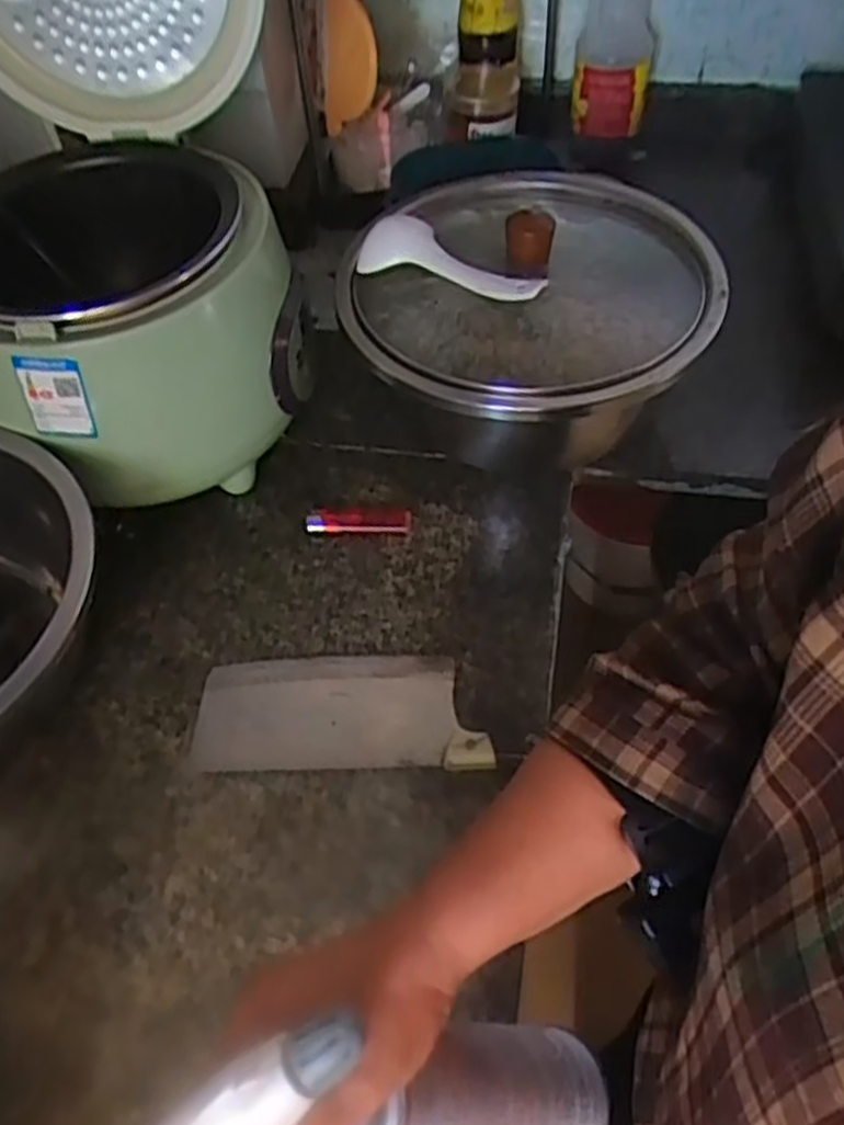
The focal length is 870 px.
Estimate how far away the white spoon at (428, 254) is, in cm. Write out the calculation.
Edges: (360, 246), (548, 282)
True size parallel to the image plane ≈ 15.5 cm
Apparent size = √((548 - 360)² + (282 - 246)²) = 191 px
Depth = focal length · true size / apparent size = 870 · 15.5 / 191 = 70.6 cm
